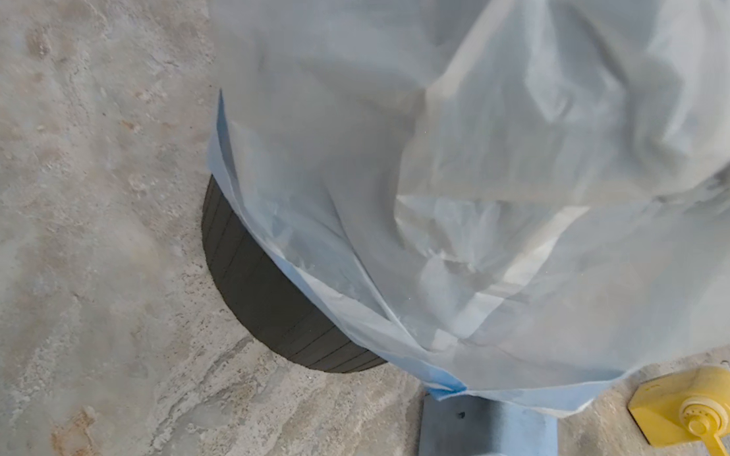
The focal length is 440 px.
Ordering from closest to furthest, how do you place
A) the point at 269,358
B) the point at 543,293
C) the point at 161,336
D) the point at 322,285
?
the point at 543,293 → the point at 322,285 → the point at 161,336 → the point at 269,358

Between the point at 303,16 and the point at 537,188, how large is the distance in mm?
70

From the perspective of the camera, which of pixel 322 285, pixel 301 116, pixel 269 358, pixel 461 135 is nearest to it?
pixel 461 135

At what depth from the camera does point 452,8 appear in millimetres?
92

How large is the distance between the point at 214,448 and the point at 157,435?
0.030 meters

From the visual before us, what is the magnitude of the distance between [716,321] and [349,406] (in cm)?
20.2

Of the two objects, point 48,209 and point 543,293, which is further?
point 48,209

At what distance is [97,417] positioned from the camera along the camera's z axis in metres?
0.206

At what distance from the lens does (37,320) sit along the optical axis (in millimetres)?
214

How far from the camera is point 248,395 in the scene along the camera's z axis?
25.2cm

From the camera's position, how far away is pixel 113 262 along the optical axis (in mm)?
250

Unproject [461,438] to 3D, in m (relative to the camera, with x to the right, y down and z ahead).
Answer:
(0.059, 0.121, 0.260)

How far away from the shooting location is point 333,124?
0.125 metres

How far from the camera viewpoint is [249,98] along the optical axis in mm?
140

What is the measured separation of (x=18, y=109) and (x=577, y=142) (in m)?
0.311

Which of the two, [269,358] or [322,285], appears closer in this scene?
[322,285]

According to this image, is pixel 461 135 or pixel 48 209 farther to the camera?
pixel 48 209

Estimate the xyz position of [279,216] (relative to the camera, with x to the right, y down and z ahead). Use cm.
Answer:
(-3.5, -0.3, 17.7)

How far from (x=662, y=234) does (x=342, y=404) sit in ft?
0.679

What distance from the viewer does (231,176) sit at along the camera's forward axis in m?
0.180

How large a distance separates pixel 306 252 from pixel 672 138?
13.2 centimetres

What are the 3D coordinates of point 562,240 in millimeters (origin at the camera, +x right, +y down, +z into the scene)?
(55, 4, 126)

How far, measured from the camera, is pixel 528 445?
0.246m
